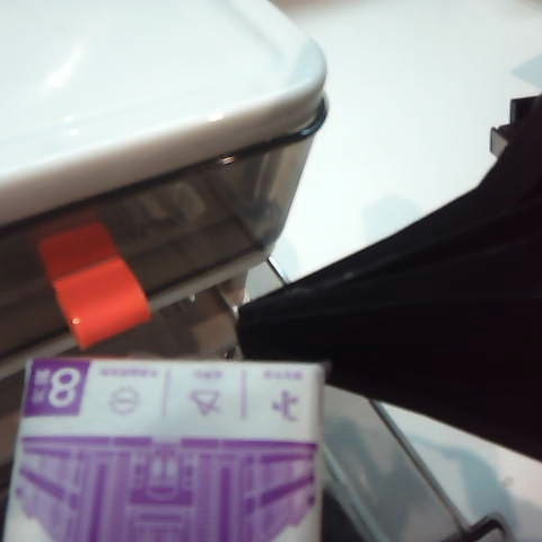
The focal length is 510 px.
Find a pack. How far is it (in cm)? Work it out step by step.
Position in the image: (165, 453)
Endpoints: (16, 449), (321, 453)
Span in the image = √((321 - 16)² + (453 - 449)²) = 305 px
True span ≈ 4.5 cm
Depth = focal length × true span / span in the image = 510 × 4.5 / 305 = 7.5 cm
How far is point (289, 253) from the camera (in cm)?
28.8
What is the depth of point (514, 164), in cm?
10.8
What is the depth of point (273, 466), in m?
0.074
